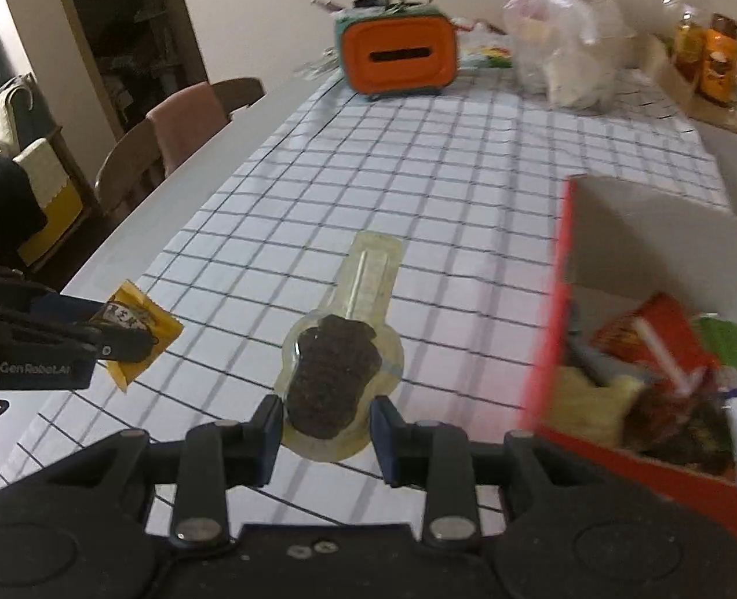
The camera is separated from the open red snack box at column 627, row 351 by 26.8cm.
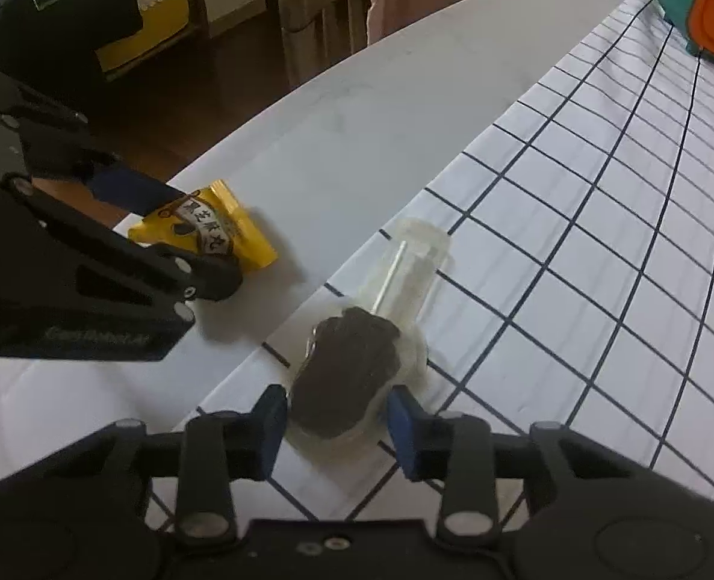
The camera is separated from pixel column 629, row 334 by 18.9cm.
